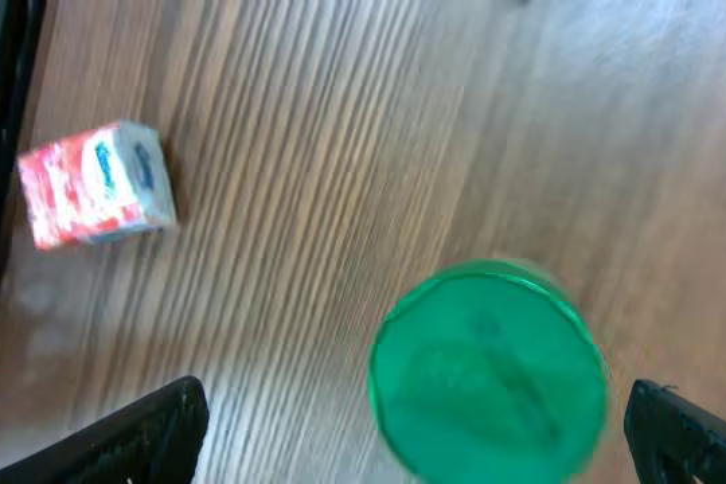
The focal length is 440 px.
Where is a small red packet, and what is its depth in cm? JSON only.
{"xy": [93, 176], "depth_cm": 21.3}
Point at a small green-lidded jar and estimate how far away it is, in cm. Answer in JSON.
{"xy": [488, 378], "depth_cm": 10.5}
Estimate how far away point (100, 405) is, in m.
0.256
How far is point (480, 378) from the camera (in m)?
0.106
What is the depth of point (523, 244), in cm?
19.5
